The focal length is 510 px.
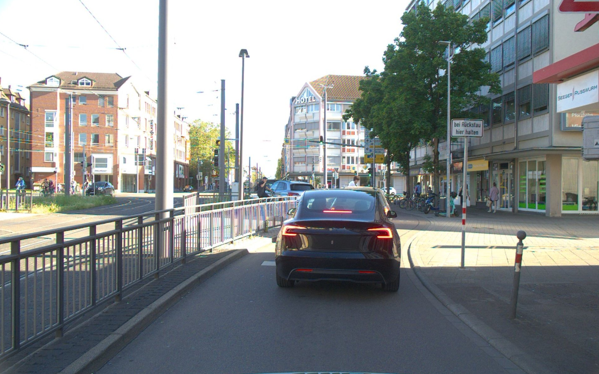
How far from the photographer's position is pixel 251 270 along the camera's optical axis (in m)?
8.99

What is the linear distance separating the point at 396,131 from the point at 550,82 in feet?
61.0

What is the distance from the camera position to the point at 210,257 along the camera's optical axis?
9612mm

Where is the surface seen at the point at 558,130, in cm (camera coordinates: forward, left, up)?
(2539, -1302, 270)

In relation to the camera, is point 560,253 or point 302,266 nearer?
point 302,266

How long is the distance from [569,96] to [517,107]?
2183 centimetres

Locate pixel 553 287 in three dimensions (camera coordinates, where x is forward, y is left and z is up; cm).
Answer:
(754, -378, -143)

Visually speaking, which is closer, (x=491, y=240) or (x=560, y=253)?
(x=560, y=253)

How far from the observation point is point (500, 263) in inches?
395

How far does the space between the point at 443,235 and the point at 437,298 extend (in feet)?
28.1

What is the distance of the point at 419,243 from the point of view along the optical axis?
1330cm

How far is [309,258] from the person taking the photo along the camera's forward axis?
6.96 m

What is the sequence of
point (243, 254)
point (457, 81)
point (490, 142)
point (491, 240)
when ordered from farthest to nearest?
point (490, 142)
point (457, 81)
point (491, 240)
point (243, 254)

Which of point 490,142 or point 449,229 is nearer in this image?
point 449,229

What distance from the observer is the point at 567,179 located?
95.7 ft

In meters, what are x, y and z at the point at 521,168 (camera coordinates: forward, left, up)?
(29.05, -12.75, 1.00)

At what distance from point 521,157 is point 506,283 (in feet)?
75.3

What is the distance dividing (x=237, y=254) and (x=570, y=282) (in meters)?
5.95

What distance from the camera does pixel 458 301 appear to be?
6677 millimetres

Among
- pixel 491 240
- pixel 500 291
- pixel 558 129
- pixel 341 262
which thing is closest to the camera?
pixel 341 262

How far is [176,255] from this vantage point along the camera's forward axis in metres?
8.24

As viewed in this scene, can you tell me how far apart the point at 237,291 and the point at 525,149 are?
68.9ft

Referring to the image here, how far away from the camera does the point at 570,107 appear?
8884 millimetres
